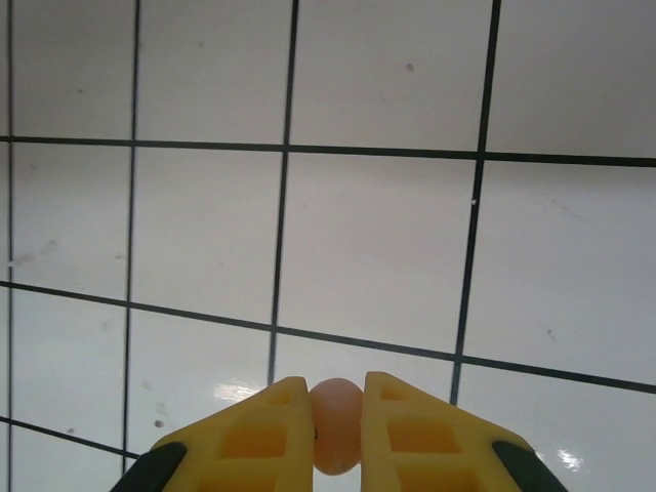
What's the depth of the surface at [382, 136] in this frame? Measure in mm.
204 mm
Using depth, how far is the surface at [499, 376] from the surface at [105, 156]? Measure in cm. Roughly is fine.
26 cm
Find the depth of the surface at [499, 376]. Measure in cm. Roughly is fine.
20 cm
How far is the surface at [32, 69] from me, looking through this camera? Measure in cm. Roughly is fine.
26 cm
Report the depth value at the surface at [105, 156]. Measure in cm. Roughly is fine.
25 cm
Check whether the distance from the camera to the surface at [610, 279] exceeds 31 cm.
no
